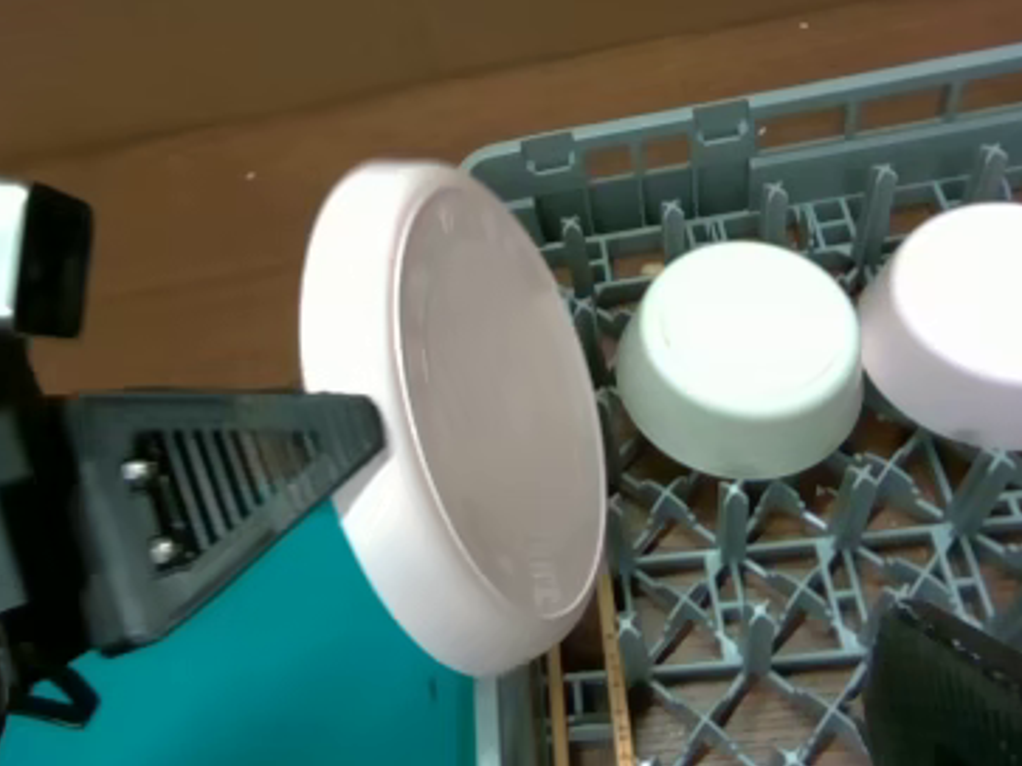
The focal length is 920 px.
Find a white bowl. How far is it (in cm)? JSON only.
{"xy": [434, 328], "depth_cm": 28.7}
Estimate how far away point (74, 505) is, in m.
0.229
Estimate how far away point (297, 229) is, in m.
0.665
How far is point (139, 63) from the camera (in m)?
0.708
